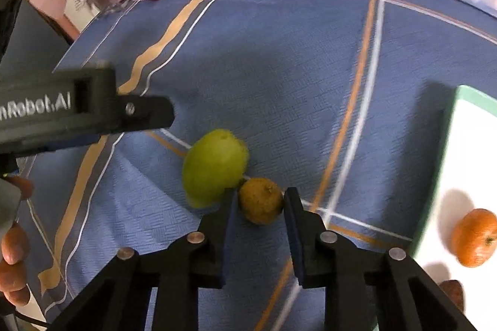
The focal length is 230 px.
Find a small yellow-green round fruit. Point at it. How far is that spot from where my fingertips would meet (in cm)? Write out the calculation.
Where the fingertips would meet: pixel (260, 198), depth ≈ 12.9 cm
Small yellow-green round fruit: pixel (214, 166), depth ≈ 12.6 cm
Forward = object depth − fingertip depth = 12.6 − 12.9 = -0.3 cm
Right of the fingertips ≈ -2.6 cm
Down from the fingertips ≈ -1.9 cm
Total distance = √(forward² + right² + down²) = √((-0.3)² + (-2.6)² + (-1.9)²) = 3.2 cm
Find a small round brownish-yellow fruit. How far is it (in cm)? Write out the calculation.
Location: (260, 196)
Edge pixels: (261, 177), (261, 224)
Span in pixels = 224 − 177 = 47 px
True span ≈ 2.7 cm
Distance from the camera = focal length × true span ÷ span in pixels = 230 × 2.7 ÷ 47 = 13.2 cm
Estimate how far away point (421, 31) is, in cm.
15.9
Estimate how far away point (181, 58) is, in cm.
21.9
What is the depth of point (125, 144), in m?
0.19
